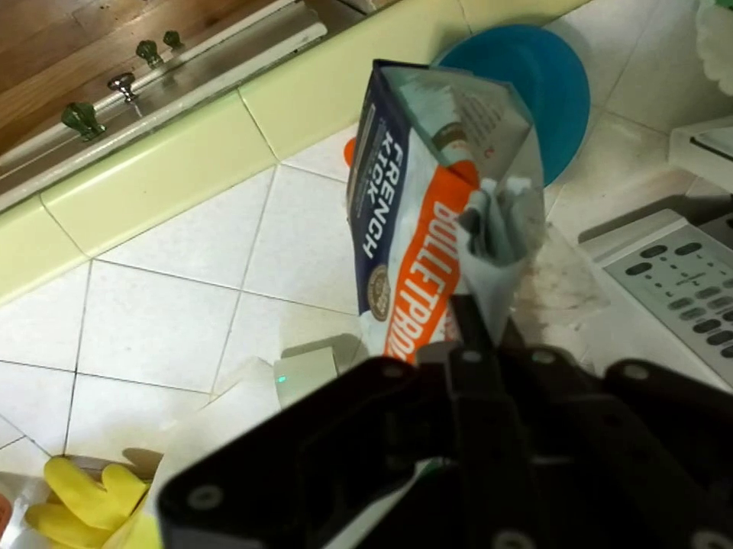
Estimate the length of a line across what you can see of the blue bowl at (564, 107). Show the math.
Actual size: about 9.9 cm
Edge pixels: (481, 32), (582, 143)
Size in the image = sqrt((582 - 481)^2 + (143 - 32)^2) = 150 px
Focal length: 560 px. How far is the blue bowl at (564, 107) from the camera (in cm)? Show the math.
Depth = focal length * actual size / size in the image = 560 * 9.9 / 150 = 37.0 cm
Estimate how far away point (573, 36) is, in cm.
38.6
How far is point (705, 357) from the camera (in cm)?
31.8
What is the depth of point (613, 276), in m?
0.400
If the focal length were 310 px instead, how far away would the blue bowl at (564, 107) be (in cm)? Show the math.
Depth = focal length * actual size / size in the image = 310 * 9.9 / 150 = 20.5 cm
